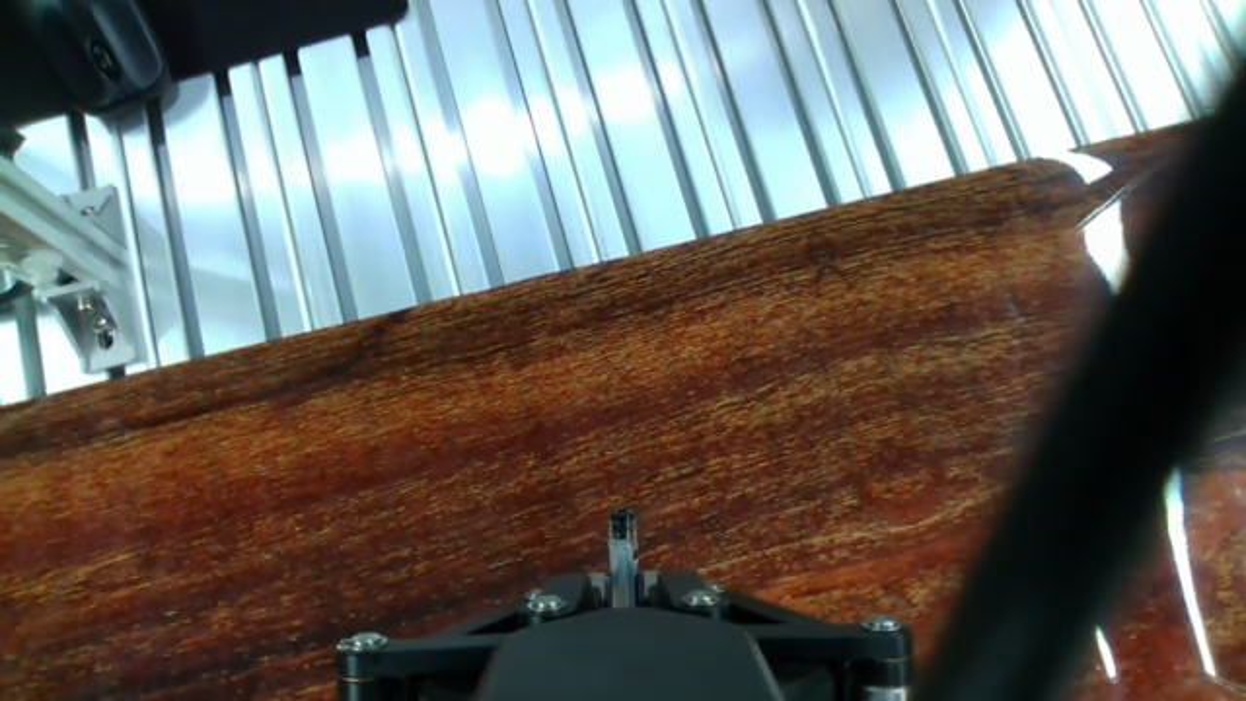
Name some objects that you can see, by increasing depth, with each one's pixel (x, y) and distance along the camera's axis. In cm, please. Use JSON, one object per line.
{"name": "white metal bracket", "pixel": [71, 250], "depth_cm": 41.3}
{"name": "corrugated metal panel", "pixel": [450, 148], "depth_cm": 50.5}

